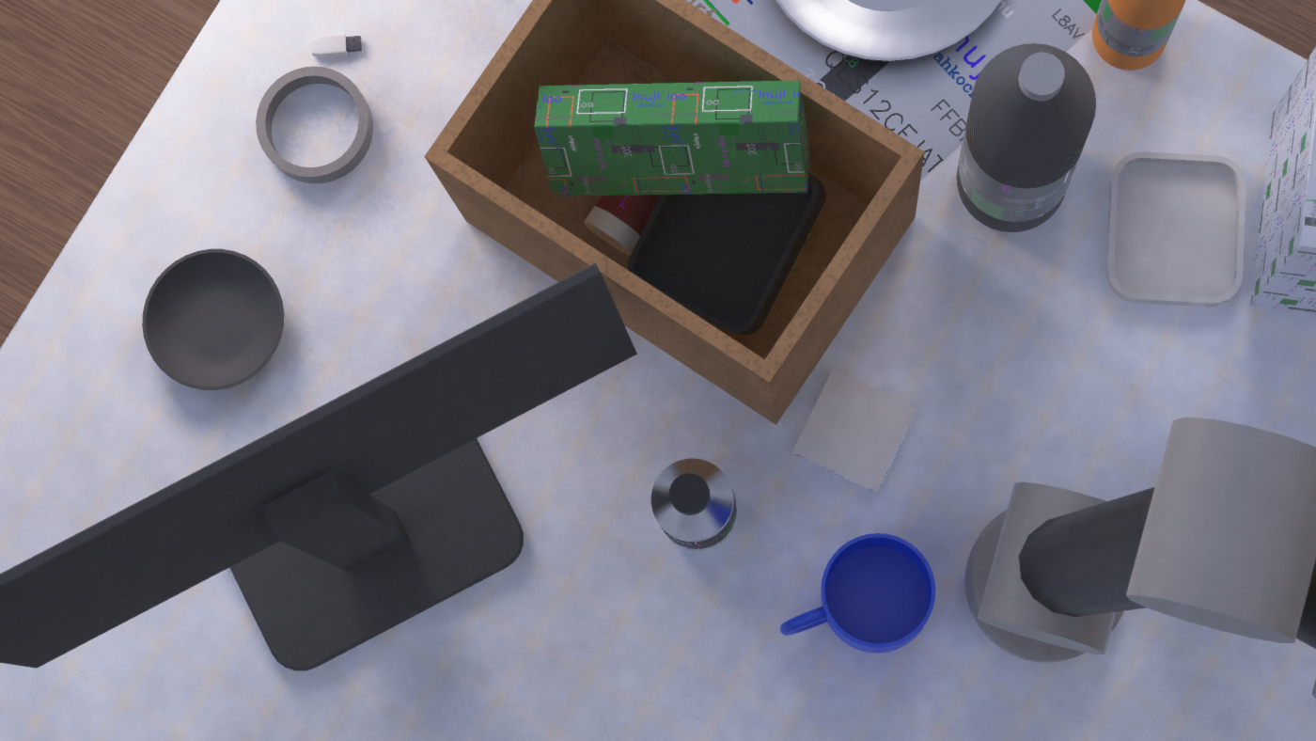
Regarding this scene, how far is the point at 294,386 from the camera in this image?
211.0 centimetres

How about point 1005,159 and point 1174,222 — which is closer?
point 1005,159

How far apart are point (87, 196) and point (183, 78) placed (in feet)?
2.680

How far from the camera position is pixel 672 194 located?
1963 mm

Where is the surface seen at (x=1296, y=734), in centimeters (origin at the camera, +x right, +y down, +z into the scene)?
(48.9, 27.9, 201.6)

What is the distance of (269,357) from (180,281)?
10.0 cm

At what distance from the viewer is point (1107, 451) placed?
6.757 feet

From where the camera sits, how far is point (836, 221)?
2.100 meters

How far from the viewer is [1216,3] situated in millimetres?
2884

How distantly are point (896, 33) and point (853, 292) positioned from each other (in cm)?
23.6

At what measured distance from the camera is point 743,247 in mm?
2052

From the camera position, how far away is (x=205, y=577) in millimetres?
1958

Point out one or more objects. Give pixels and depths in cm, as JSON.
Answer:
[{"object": "bowl", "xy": [212, 319], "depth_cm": 212.0}, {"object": "bottle", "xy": [1024, 136], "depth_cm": 184.2}]

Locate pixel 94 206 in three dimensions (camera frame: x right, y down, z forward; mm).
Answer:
(-459, -134, 2145)

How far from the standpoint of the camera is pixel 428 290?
2.116 meters

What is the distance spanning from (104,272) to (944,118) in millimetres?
689

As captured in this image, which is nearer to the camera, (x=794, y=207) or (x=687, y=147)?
(x=687, y=147)
